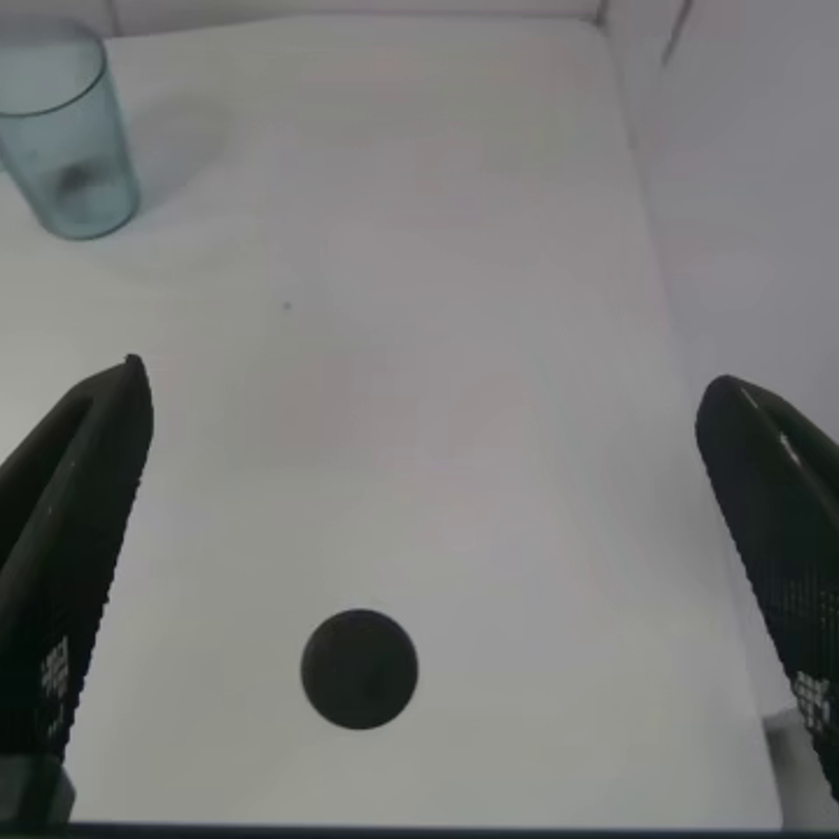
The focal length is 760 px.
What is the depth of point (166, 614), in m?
0.393
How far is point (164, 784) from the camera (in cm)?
35.6
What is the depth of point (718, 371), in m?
0.425
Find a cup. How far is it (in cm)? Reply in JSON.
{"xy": [52, 134], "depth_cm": 41.9}
